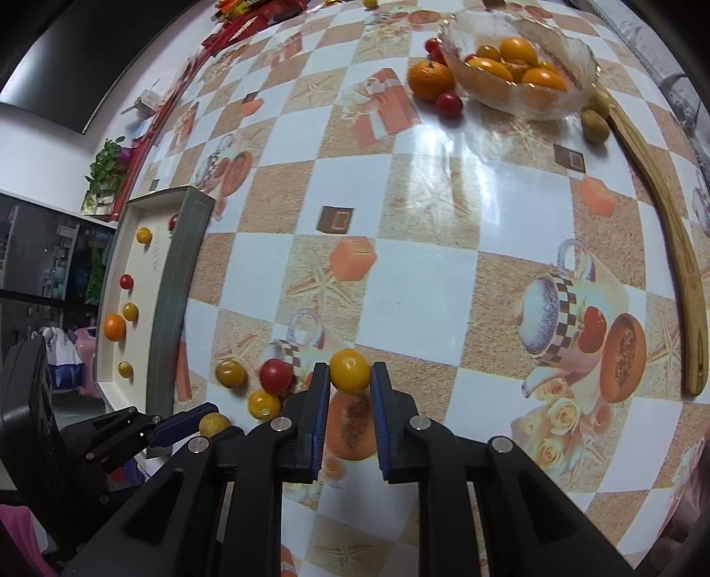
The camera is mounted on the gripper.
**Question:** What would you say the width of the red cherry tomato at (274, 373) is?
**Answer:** 22 mm

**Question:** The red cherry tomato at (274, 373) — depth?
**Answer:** 165 mm

